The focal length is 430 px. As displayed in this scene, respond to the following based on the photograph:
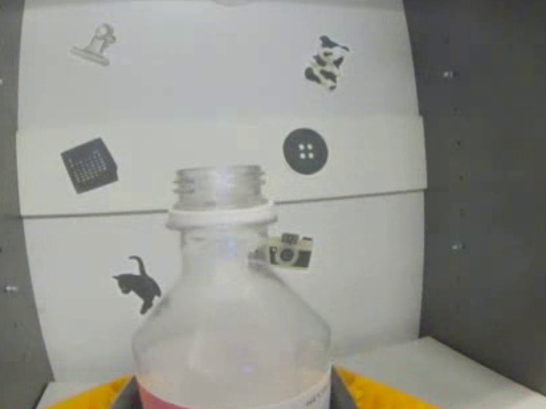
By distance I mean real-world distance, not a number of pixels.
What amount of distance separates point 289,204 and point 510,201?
0.587 ft

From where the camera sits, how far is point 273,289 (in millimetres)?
121

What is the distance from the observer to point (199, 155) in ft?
1.09

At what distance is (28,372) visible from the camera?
26.0cm

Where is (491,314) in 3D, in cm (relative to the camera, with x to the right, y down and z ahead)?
(17.8, 10.5, 30.4)

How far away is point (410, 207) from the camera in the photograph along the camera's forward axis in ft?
1.26

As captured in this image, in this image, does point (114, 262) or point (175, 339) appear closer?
point (175, 339)

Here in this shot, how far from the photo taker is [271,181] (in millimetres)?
348

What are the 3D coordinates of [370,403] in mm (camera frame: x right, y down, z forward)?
(32, 72, 119)

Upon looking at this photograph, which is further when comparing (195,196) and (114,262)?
(114,262)

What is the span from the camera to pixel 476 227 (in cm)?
32.0

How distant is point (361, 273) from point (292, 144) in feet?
0.48

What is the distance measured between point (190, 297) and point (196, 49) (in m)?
0.28

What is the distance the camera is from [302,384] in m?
0.11

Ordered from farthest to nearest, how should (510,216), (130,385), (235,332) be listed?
1. (510,216)
2. (130,385)
3. (235,332)

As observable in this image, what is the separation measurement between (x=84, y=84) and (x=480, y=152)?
32.5cm

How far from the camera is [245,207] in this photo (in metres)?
0.12
